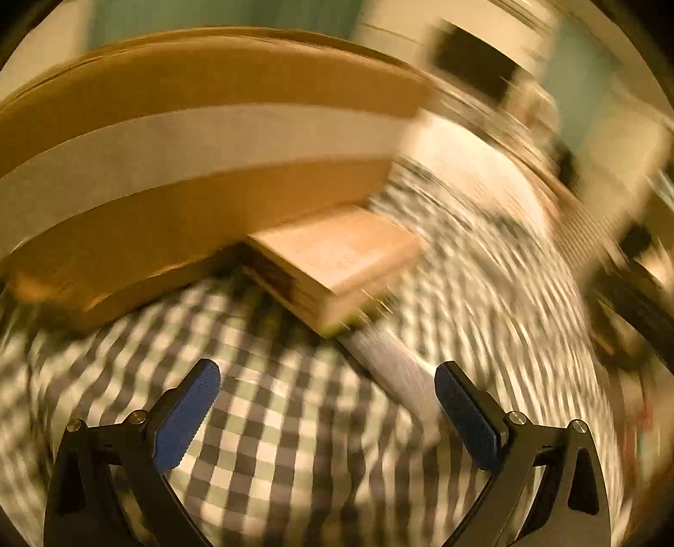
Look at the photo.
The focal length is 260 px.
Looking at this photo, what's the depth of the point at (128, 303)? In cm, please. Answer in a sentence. The camera's distance to the point at (128, 303) comes out to 11.1 cm.
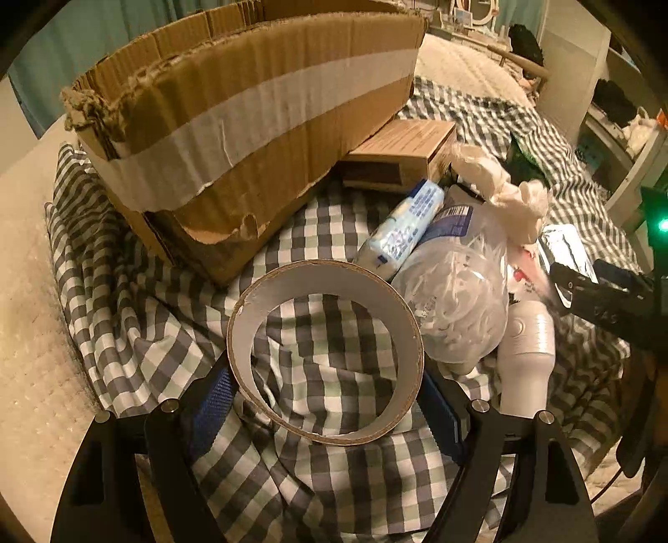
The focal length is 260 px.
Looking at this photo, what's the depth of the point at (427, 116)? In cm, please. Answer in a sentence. The camera's distance to the point at (427, 116) comes out to 26.2 cm.
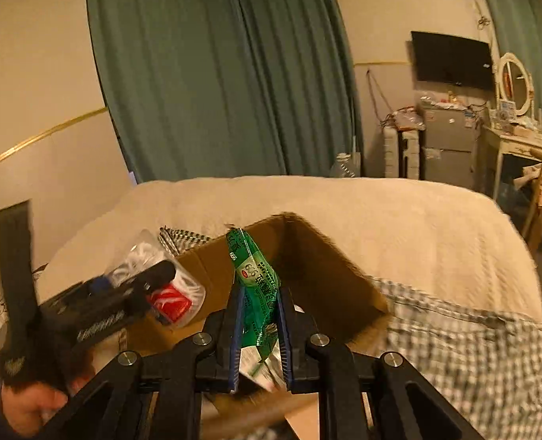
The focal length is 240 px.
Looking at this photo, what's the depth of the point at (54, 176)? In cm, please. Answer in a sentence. The camera's distance to the point at (54, 176) comes out to 69.9 cm.
